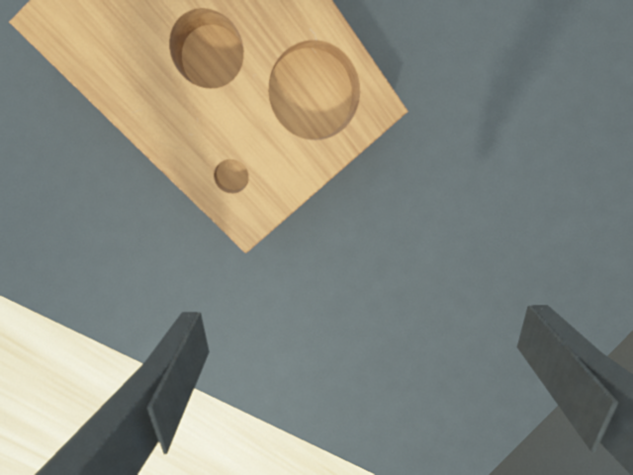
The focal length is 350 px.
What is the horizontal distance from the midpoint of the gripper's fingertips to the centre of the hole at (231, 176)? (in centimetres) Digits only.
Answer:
6.0
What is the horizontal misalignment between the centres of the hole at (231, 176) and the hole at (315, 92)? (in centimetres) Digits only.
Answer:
4.2
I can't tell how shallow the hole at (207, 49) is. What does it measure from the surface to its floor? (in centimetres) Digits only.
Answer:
1.9
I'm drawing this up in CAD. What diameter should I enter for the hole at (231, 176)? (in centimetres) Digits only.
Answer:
1.2
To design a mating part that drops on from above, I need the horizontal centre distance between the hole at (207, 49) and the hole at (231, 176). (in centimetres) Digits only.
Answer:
4.1
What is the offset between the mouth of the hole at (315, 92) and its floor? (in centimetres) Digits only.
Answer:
1.2
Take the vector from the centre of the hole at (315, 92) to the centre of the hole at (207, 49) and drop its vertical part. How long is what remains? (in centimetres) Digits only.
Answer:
3.7
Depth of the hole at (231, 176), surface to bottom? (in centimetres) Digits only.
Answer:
0.9
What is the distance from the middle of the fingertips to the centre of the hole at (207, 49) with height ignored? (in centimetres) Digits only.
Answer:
9.7
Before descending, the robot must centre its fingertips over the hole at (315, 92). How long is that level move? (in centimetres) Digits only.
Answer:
7.4
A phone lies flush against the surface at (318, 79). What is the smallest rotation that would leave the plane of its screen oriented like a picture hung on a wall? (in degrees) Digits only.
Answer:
90
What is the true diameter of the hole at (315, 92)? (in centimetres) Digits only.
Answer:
3.2
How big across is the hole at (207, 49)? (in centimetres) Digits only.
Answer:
2.3
